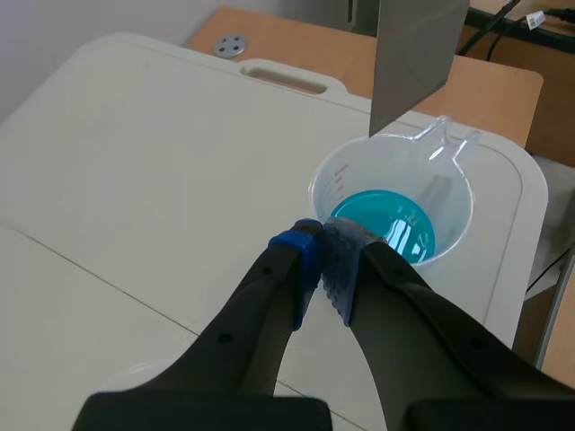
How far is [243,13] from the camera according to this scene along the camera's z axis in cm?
81.3

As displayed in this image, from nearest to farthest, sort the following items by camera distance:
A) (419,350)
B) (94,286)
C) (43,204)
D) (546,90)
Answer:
(419,350)
(94,286)
(43,204)
(546,90)

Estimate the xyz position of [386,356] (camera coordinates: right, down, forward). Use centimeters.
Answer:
(2.2, 3.0, 7.9)

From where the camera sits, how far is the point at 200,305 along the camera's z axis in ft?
0.931

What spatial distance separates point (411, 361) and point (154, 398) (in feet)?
0.161

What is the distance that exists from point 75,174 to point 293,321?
0.358 metres

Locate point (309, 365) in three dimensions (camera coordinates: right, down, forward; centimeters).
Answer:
(1.3, 10.2, 25.2)

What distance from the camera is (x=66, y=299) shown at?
30.2 centimetres

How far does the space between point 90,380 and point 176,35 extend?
27.65 inches

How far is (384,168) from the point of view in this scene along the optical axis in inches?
10.09

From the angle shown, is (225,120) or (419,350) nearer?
(419,350)

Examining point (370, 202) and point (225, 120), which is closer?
point (370, 202)

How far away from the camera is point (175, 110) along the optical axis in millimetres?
387

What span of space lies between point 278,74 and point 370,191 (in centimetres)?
21.5

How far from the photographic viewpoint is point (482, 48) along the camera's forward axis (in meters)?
0.743

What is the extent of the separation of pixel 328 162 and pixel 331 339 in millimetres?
129

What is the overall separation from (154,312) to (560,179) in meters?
1.011

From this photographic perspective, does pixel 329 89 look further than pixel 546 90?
No

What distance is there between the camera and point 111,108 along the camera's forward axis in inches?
15.85

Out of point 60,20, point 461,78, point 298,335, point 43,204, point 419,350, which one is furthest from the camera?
point 461,78

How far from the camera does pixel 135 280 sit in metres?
0.301

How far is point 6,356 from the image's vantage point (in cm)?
28.6

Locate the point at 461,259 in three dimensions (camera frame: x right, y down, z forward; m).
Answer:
(0.133, 0.028, 0.274)
